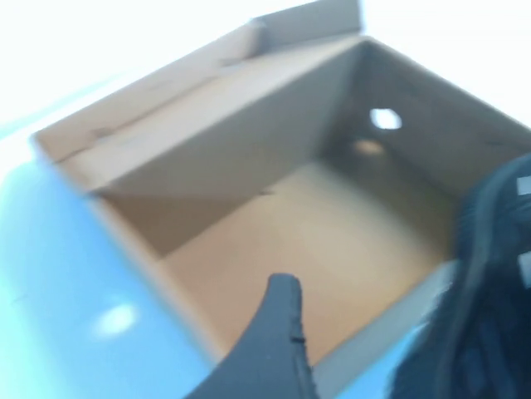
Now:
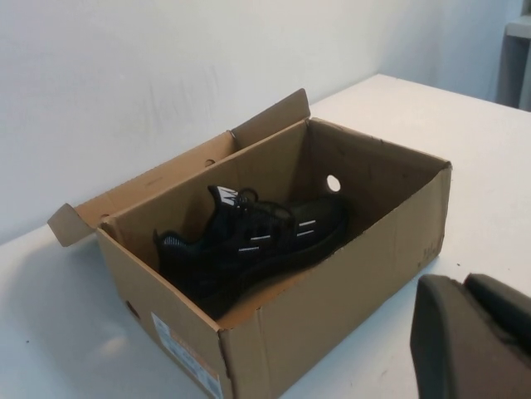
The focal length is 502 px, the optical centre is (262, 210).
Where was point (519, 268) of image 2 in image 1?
out of view
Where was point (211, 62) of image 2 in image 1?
out of view
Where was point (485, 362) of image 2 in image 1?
on the gripper
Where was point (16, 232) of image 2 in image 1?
out of view
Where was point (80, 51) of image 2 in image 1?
out of view
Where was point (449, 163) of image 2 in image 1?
out of view
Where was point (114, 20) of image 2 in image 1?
out of view
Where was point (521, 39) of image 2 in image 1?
out of view
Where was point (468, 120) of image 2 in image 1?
out of view
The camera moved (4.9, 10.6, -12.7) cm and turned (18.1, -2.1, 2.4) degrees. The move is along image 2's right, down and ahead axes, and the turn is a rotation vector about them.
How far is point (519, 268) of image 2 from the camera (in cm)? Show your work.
In image 1: out of view, so can't triangulate
Estimated depth: about 56.2 cm
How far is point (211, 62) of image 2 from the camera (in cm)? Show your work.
In image 1: out of view, so can't triangulate
Estimated depth: about 83.1 cm
